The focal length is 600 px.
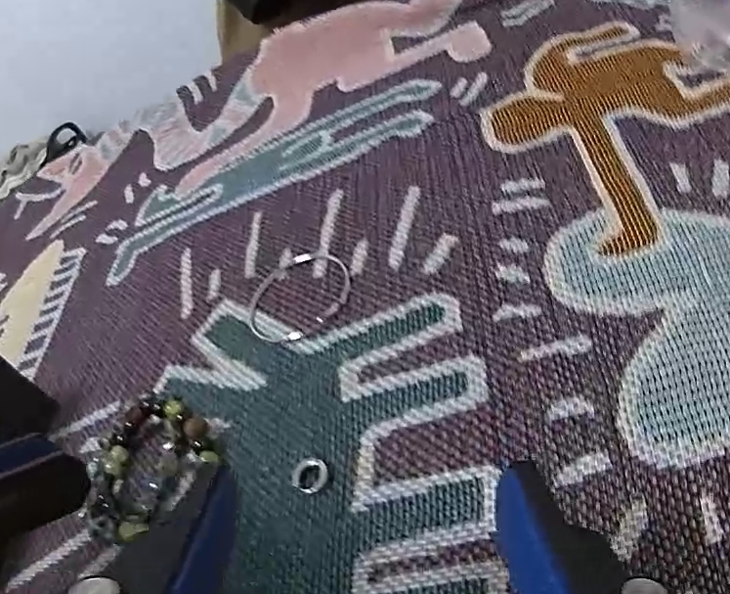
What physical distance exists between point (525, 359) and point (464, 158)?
126mm

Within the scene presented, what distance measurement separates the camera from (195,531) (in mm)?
92

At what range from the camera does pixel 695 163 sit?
22.2 cm

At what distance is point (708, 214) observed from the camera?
20.2 cm

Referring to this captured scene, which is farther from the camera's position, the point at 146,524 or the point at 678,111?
the point at 678,111

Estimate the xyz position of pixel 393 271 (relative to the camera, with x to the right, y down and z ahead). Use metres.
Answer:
(0.012, -0.011, 0.254)

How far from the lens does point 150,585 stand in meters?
0.078

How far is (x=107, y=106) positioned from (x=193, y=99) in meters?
1.522

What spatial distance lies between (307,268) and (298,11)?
0.419 meters

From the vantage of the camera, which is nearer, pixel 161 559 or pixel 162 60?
pixel 161 559

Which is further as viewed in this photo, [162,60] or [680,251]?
[162,60]

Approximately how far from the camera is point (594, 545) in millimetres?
88

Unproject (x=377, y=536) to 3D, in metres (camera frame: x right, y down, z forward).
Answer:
(0.004, 0.074, 0.177)

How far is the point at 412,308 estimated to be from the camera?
0.236 m

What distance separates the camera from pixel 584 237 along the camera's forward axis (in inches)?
8.75

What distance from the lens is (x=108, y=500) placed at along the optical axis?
0.230 m

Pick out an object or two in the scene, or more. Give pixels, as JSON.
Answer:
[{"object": "small silver ring", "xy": [314, 475]}]
